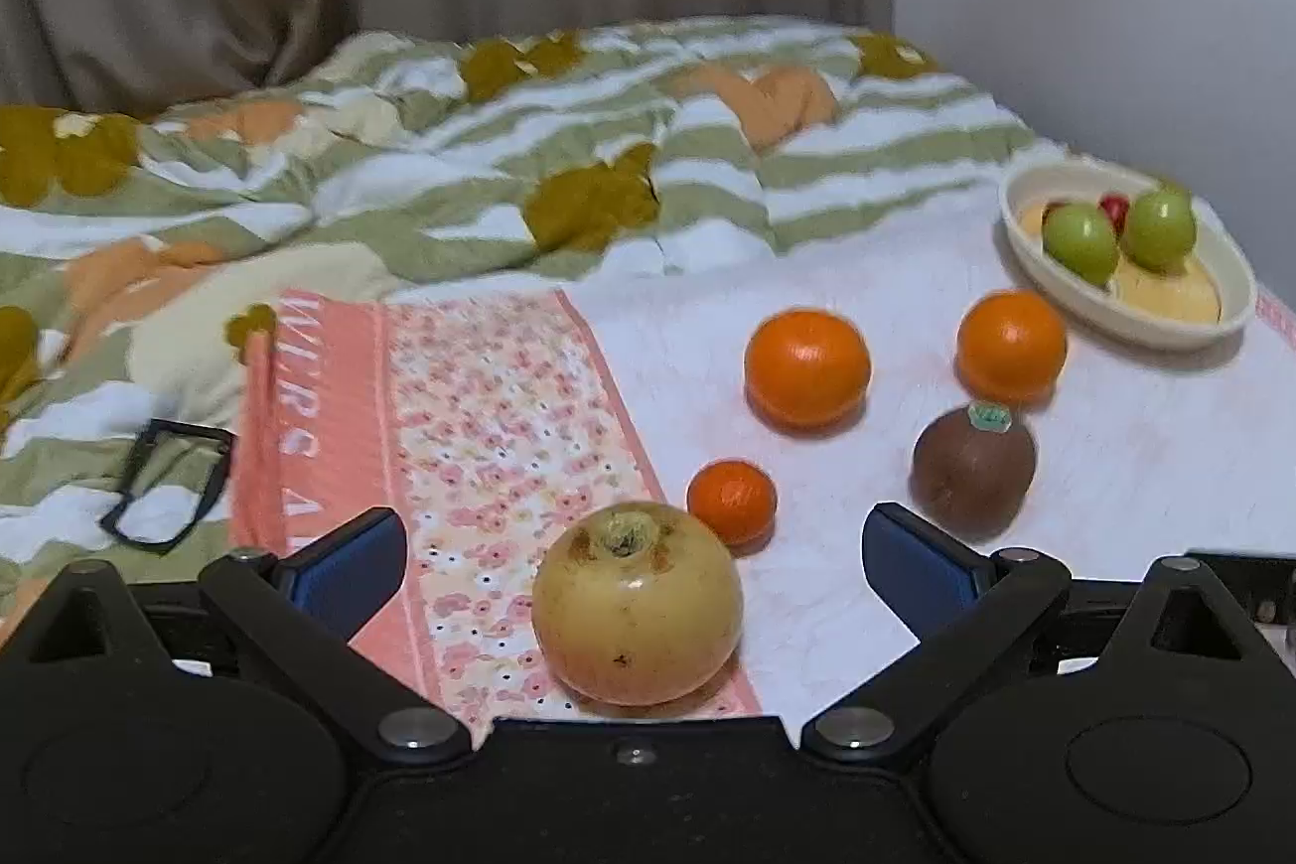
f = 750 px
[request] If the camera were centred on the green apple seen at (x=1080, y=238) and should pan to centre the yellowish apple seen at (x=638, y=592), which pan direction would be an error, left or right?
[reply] right
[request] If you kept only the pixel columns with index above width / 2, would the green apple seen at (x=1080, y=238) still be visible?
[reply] yes
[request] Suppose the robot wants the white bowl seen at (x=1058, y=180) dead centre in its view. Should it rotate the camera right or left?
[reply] right
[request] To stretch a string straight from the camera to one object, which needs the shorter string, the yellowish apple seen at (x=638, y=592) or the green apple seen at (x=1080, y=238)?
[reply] the yellowish apple
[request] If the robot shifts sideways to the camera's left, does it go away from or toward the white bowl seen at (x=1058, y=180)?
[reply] away from
